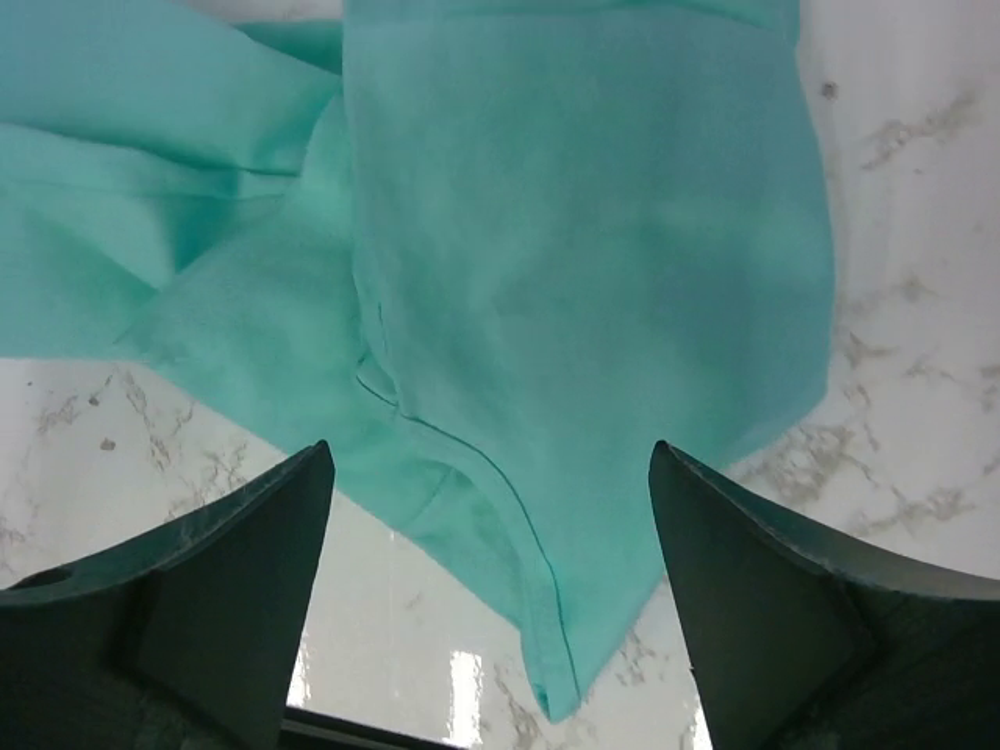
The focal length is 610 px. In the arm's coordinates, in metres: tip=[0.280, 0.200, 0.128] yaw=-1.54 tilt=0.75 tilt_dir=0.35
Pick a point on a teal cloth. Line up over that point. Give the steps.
Teal cloth: pixel (502, 257)
Spot straight below the gripper: (558, 392)
Gap right in the image ≈ -0.021 m
Gap up in the image ≈ 0.052 m
Image right, in the arm's axes = (cos(yaw), sin(yaw)) = (cos(-1.54), sin(-1.54)) = (0.031, -1.000)
Image up, in the arm's axes = (-sin(yaw), cos(yaw)) = (1.000, 0.031)
Move = gap right × image right + gap up × image up = -0.021 × (0.031, -1.000) + 0.052 × (1.000, 0.031) = (0.051, 0.023) m
New position = tip + move = (0.280, 0.200) + (0.051, 0.023) = (0.331, 0.223) m
Length of the move = √(0.051² + 0.023²) = 0.056 m
Lined up already (within 0.02 m)? 0.056 ≥ 0.02, so no
